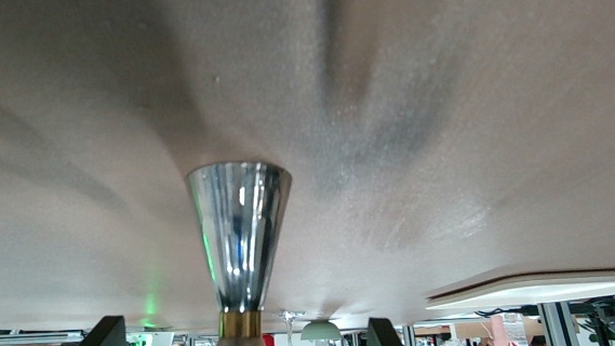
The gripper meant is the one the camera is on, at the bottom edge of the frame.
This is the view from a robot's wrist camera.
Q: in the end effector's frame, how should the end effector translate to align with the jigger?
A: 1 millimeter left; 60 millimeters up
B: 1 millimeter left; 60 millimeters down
A
